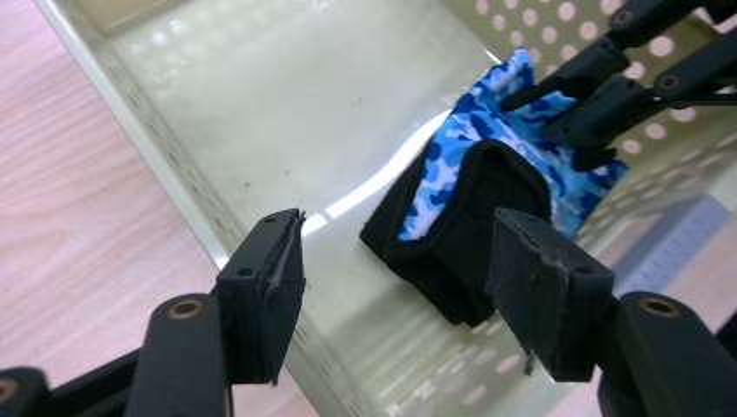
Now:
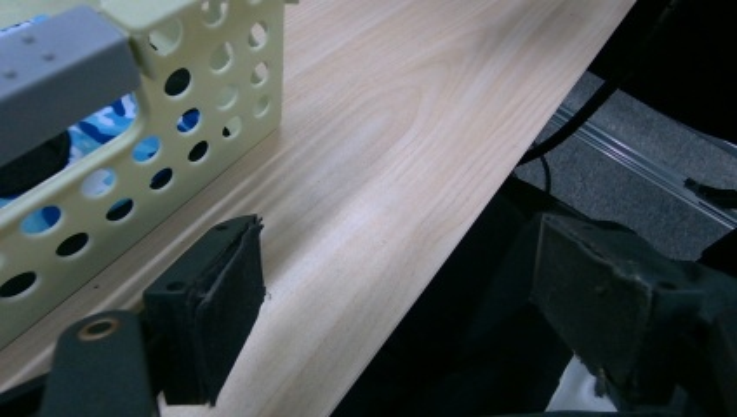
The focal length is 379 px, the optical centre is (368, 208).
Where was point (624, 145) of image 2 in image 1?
out of view
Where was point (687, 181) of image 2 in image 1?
out of view
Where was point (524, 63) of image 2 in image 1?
out of view
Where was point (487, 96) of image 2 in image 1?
out of view
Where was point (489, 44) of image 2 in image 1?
out of view
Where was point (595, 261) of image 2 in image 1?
on the gripper
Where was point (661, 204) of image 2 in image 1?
out of view
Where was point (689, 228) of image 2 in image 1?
out of view
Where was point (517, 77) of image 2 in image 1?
out of view
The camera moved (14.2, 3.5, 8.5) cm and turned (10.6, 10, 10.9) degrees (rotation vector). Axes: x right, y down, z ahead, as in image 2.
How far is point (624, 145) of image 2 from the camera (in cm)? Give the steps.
Match in image 1: out of view, so can't triangulate
Depth ≈ 137.6 cm
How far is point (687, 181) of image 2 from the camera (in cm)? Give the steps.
Match in image 1: out of view, so can't triangulate
Depth ≈ 131.9 cm
